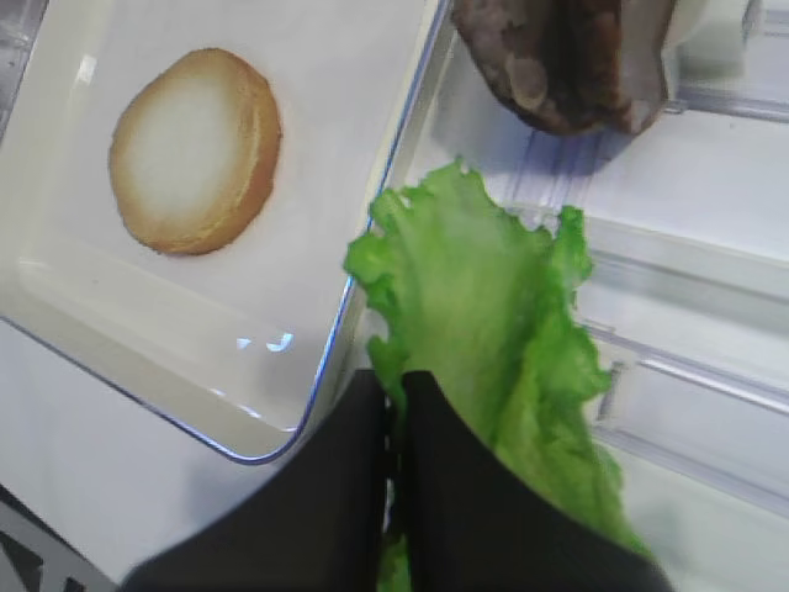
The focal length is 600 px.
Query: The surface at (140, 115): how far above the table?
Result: 0.019 meters
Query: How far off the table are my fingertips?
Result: 0.100 meters
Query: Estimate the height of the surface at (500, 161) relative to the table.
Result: 0.000 meters
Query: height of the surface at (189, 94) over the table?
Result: 0.018 meters
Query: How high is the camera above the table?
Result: 0.211 meters
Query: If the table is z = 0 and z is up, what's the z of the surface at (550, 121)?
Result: 0.044 meters
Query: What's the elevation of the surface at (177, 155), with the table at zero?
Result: 0.018 meters
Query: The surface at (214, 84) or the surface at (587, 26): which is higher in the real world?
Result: The surface at (587, 26)
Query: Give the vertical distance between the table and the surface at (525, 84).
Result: 0.061 meters
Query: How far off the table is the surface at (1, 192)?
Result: 0.019 meters
